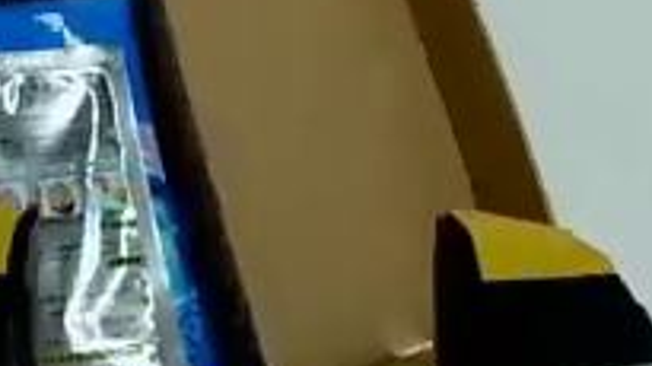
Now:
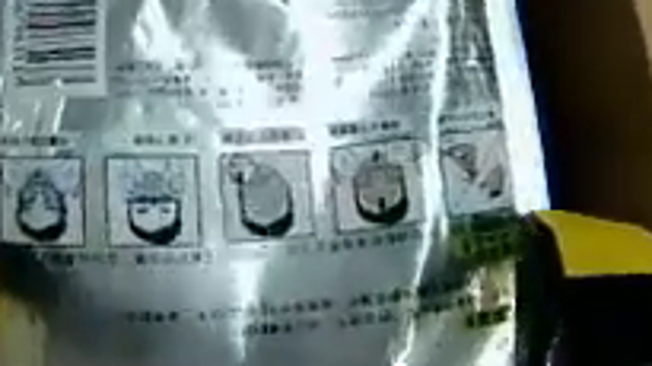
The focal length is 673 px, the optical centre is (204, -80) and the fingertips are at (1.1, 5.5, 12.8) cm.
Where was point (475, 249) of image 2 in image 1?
[112, 225]
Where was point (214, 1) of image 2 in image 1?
out of view
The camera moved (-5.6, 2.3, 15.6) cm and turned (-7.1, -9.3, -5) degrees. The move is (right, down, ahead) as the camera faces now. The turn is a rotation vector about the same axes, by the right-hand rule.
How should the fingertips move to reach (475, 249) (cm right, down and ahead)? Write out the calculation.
Match in image 1: (112, 225)
Lens distortion: too large to triangulate
Depth ≈ 11.5 cm
Right of the camera ≈ 5.4 cm
Down from the camera ≈ 6.6 cm
Offset = (right, down, depth) − fingertips = (5.4, 6.6, 11.5) − (1.1, 5.5, 12.8) = (4.3, 1.1, -1.3) cm
Between the fingers? maybe
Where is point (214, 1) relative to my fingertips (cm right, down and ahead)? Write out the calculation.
Match in image 1: out of view, so can't triangulate
Depth ≈ 13.7 cm
Right of the camera = (x − centre x) × depth / focal length = (214 − 204) × 13.7 / 673 = 0.2 cm
Down from the camera = (y − centre y) × depth / focal length = (1 − (-80)) × 13.7 / 673 = 1.6 cm
Offset = (right, down, depth) − fingertips = (0.2, 1.6, 13.7) − (1.1, 5.5, 12.8) = (-0.9, -3.9, 0.9) cm
Between the fingers? no
